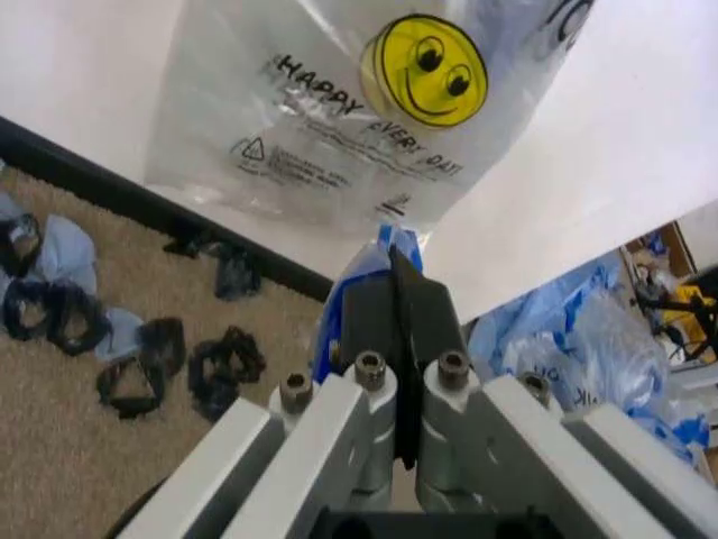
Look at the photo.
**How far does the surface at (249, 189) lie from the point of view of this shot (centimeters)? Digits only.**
31.4

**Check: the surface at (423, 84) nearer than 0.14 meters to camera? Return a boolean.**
False

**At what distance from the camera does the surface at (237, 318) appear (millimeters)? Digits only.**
517

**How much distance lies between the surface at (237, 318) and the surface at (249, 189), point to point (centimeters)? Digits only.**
23.9

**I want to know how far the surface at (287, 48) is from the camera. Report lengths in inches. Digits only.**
9.6

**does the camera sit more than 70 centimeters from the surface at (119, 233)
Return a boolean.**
False

